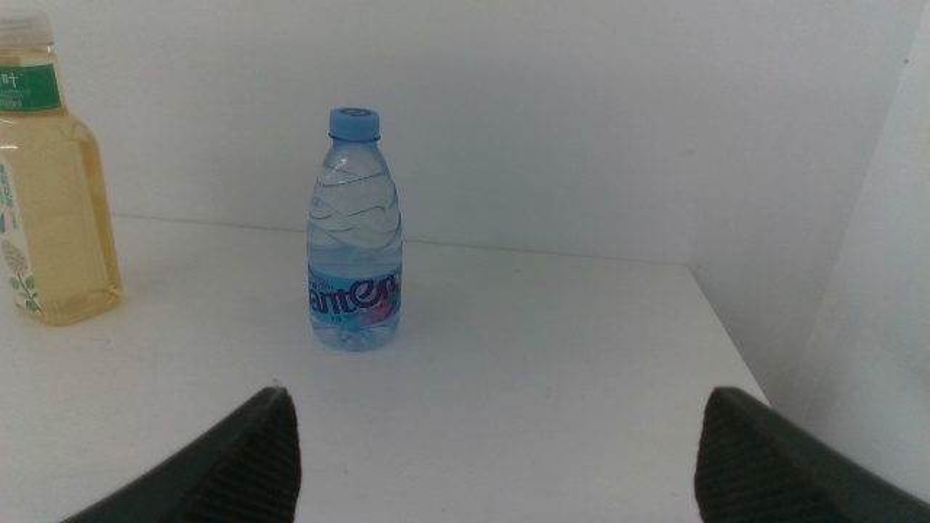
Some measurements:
required lateral move for the yellowish bottle: left
the yellowish bottle distance along gripper axis (inches): 12
